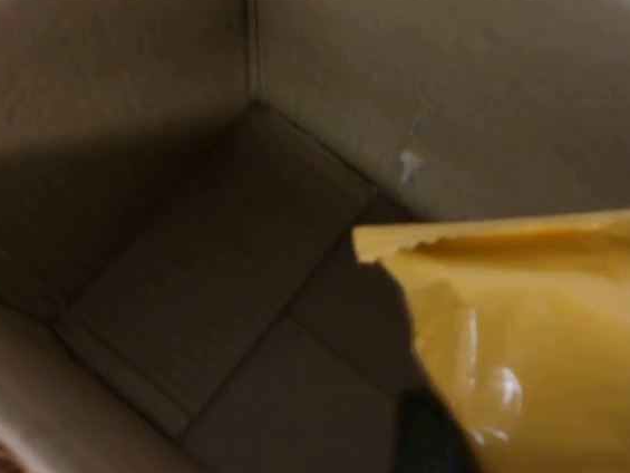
[request] What is the depth value of point [259, 237]?
a) 166.9 cm
b) 15.7 cm
c) 75.9 cm
d) 34.5 cm
[reply] d) 34.5 cm
[request] Depth reading at point [264, 89]?
a) 35.0 cm
b) 72.5 cm
[reply] a) 35.0 cm
[request] Compared with point [104, 290], is point [16, 290] farther from the camera?
a) Yes
b) No
[reply] b) No
[request] Tell me how far it is between point [16, 290] and point [319, 117].
a) 16.1 cm
b) 34.5 cm
c) 73.7 cm
[reply] a) 16.1 cm
[request] the depth at point [186, 235]?
a) 16.0 cm
b) 34.2 cm
c) 157.3 cm
d) 73.4 cm
[reply] b) 34.2 cm
[request] Tell me how far it is between point [259, 237] and point [186, 235].
a) 3.7 cm
b) 5.9 cm
c) 15.4 cm
d) 9.6 cm
[reply] a) 3.7 cm
[request] How much distance separates the camera from point [88, 223]?
a) 21.0 cm
b) 41.9 cm
c) 14.9 cm
d) 29.7 cm
[reply] d) 29.7 cm
[request] How far would I have to move to get from point [88, 223] to point [104, 290] in a straight line?
a) 4.7 cm
b) 2.4 cm
[reply] a) 4.7 cm
